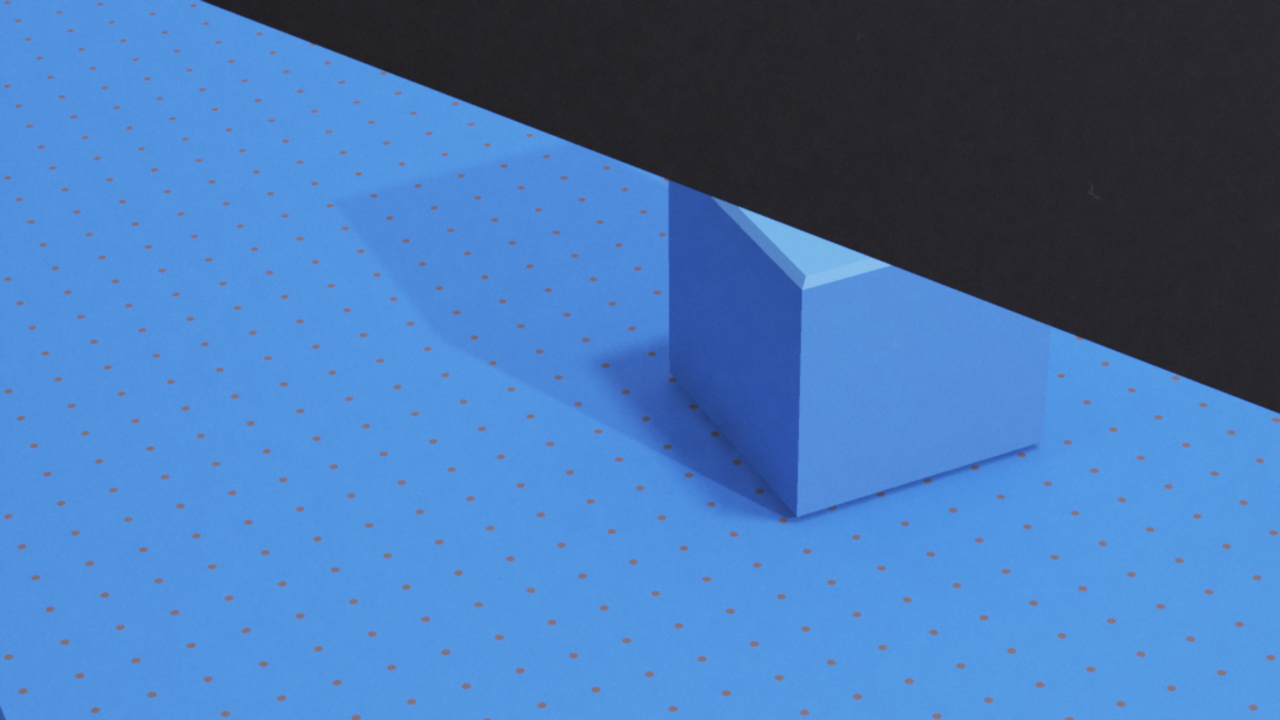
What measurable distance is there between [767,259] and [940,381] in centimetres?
3.9

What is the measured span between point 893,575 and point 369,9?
19.3 centimetres

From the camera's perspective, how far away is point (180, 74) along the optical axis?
0.657 meters

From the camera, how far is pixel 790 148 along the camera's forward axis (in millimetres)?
322

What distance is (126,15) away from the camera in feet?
2.228

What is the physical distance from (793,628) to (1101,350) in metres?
0.098

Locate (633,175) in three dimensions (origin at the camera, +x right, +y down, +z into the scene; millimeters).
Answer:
(-1, -36, 622)

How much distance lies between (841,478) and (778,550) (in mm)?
17

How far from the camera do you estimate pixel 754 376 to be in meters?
0.528

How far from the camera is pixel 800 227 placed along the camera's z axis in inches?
12.84

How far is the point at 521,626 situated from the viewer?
506 mm

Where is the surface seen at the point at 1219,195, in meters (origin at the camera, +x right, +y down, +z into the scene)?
(0.054, -0.015, 0.291)

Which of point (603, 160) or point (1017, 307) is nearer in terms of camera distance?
point (1017, 307)

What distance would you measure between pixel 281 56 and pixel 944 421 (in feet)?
0.650

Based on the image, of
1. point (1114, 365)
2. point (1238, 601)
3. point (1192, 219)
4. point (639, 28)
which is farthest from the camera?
point (1114, 365)

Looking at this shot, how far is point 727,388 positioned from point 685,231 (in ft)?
0.091

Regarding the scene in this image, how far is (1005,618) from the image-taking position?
50.6 centimetres

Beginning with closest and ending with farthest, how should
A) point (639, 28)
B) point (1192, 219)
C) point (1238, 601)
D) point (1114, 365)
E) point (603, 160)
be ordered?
point (1192, 219)
point (639, 28)
point (1238, 601)
point (1114, 365)
point (603, 160)

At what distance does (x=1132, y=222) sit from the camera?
0.980ft

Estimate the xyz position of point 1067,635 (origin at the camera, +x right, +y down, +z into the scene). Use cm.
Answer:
(6.8, 4.4, 50.2)

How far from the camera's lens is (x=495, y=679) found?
0.495 meters

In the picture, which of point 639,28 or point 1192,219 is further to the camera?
point 639,28

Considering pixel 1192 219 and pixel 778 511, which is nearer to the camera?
pixel 1192 219
